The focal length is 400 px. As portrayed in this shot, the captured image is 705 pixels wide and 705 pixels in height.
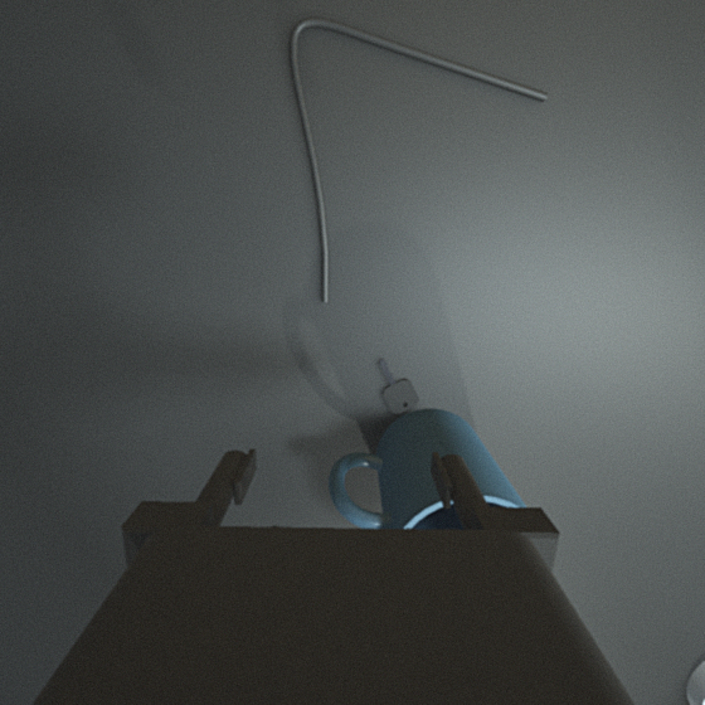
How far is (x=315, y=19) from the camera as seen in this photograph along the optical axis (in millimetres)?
240

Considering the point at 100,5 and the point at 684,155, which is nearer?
the point at 100,5

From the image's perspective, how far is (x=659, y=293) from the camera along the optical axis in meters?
0.286

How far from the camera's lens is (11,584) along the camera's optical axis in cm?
34.6

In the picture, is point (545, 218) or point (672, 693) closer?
point (545, 218)

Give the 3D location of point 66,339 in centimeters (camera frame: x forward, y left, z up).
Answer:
(29.3, 21.2, 1.0)

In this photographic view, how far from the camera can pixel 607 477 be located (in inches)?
12.71

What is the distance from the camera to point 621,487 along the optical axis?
0.325 meters

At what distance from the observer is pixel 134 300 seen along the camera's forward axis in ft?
0.938

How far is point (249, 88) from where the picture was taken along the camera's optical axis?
0.253m

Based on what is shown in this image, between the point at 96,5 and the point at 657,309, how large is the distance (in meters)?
0.422

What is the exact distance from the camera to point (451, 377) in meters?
0.301

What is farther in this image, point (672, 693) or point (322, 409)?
point (672, 693)

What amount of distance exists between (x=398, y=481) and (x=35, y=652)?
15.61 inches

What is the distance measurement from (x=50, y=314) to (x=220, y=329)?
0.404 feet

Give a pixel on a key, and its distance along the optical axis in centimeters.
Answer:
(398, 392), 30.0 centimeters

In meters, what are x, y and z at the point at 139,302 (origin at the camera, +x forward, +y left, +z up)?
(0.286, 0.154, 0.036)

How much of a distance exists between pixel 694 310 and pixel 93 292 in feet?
1.430
